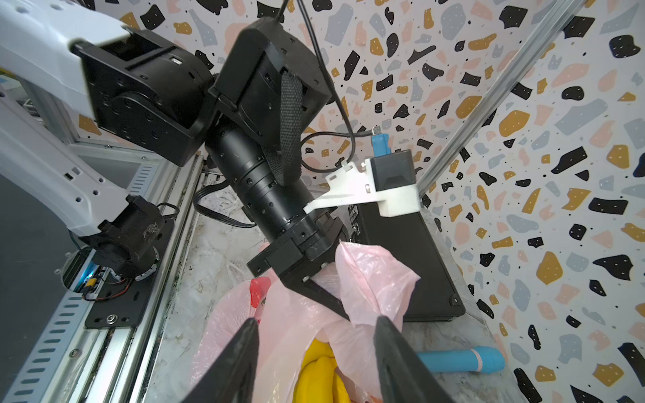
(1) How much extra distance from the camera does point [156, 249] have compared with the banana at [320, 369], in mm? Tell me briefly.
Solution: 81 mm, approximately.
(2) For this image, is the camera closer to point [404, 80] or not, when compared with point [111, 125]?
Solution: no
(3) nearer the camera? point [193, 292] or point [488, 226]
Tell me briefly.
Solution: Looks like point [193, 292].
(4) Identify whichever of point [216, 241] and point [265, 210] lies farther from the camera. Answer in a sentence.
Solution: That would be point [216, 241].
